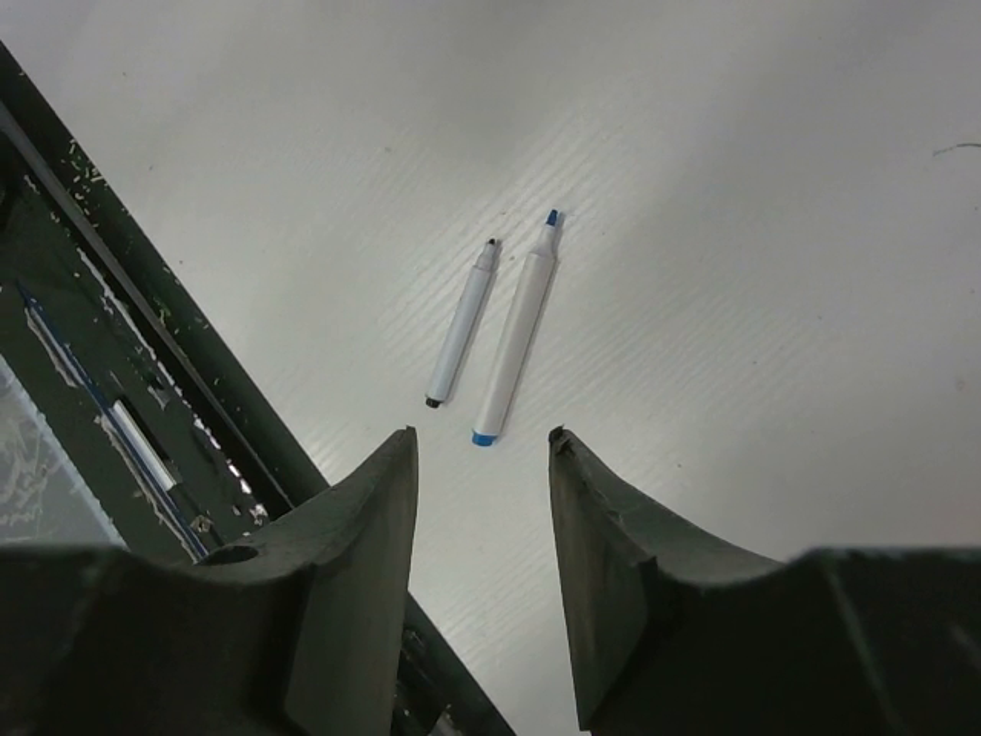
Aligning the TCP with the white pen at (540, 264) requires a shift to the right.
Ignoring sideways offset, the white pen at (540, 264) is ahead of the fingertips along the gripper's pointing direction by 11.9 cm.
